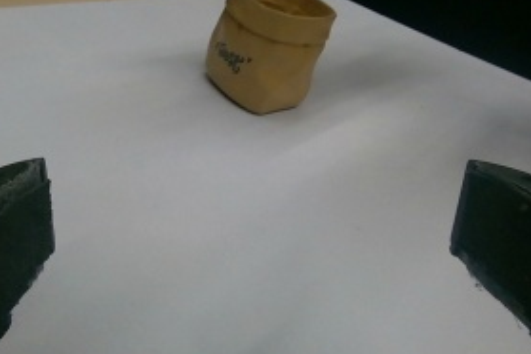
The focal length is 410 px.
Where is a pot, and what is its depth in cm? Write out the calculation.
Pixel: (267, 48)
Opposite edges: (219, 19), (325, 40)
Size in pixels = √((325 - 219)² + (40 - 19)²) = 108 px
Actual size ≈ 7.7 cm
Depth = focal length × actual size / size in pixels = 410 × 7.7 / 108 = 29.2 cm
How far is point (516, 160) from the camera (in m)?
0.345
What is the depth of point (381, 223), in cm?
24.3
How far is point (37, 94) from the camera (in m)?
0.267
